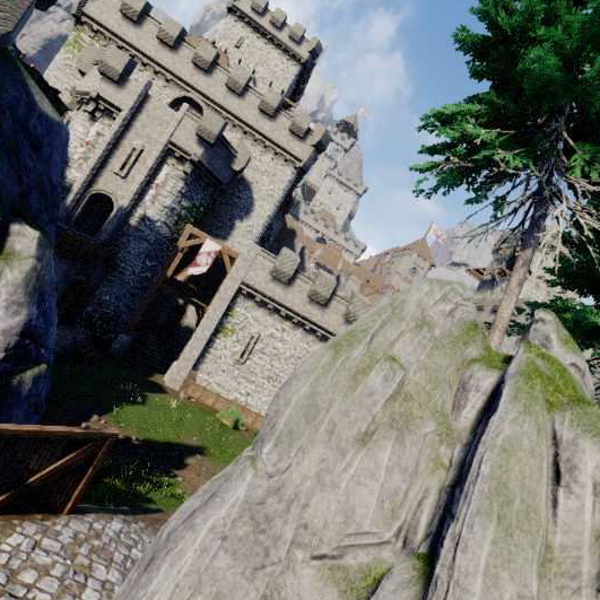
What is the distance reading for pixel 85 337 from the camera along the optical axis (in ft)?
68.4

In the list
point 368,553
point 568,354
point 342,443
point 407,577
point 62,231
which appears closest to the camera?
point 407,577

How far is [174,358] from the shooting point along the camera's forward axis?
90.5 ft

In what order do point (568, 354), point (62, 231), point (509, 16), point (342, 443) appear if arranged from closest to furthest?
point (342, 443) → point (568, 354) → point (509, 16) → point (62, 231)

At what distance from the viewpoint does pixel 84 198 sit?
79.0 ft

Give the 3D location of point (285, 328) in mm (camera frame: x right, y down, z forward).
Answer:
(-1016, 1973, 25288)

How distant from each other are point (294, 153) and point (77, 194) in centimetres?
1681

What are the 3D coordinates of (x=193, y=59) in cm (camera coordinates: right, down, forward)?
(-836, -1898, 2871)

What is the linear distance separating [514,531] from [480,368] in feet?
7.66

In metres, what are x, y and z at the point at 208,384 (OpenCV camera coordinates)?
(-6.12, 5.67, 24.19)

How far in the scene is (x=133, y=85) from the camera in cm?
2428

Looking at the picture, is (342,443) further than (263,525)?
Yes

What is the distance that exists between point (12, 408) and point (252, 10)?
158 feet

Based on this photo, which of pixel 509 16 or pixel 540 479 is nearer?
pixel 540 479

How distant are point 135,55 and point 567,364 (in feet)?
115

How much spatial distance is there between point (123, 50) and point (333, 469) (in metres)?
35.3

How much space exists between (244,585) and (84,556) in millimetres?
5468

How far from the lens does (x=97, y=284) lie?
24.1 metres

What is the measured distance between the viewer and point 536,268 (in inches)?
2047

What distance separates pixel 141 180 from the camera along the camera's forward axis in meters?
24.4

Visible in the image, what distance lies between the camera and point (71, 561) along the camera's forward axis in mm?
6361

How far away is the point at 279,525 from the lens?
3350 millimetres

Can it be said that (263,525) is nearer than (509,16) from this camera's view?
Yes
